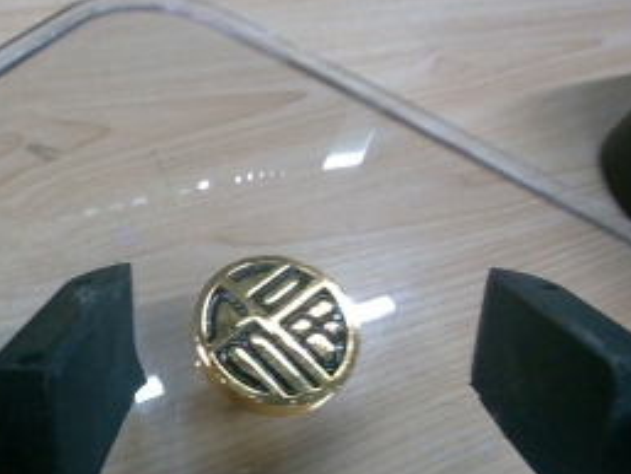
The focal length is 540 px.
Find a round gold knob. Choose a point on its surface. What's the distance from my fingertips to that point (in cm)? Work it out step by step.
Where the fingertips would meet: at (303, 320), depth ≈ 11.4 cm
Round gold knob: at (273, 327), depth ≈ 10.3 cm
Ahead = object depth - fingertip depth = 10.3 - 11.4 = -1.1 cm
Right of the fingertips ≈ -0.7 cm
Down from the fingertips ≈ 0.1 cm
Total distance = sqrt(ahead^2 + right^2 + down^2) = sqrt((-1.1)^2 + (-0.7)^2 + 0.1^2) = 1.3 cm
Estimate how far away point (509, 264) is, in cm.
16.9
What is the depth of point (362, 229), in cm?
16.5
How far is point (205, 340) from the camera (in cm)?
9.8
